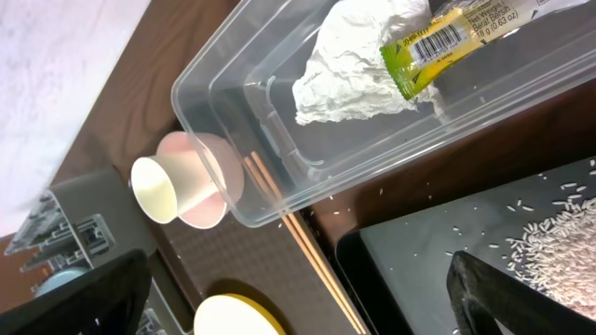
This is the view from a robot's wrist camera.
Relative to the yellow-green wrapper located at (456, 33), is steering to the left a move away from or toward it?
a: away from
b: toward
a
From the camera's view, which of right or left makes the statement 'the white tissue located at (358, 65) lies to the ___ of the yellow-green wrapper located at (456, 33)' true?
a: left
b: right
a
